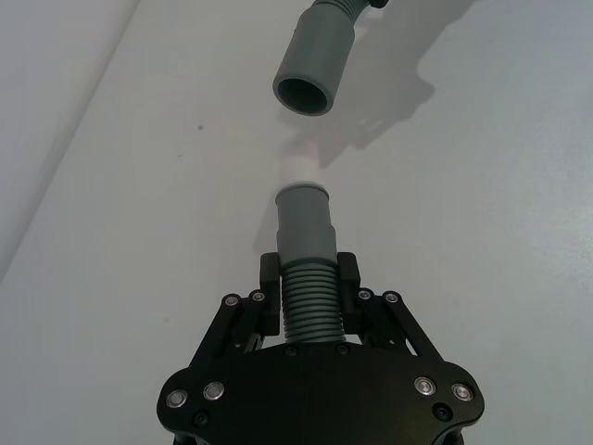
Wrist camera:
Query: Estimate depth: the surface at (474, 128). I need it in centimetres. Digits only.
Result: 24.4
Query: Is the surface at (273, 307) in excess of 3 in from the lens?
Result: Yes
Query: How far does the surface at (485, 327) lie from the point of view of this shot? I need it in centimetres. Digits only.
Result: 17.6
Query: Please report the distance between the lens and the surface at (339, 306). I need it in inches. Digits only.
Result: 5.6
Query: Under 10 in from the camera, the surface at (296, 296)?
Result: Yes
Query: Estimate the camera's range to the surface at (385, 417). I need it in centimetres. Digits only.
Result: 8.5
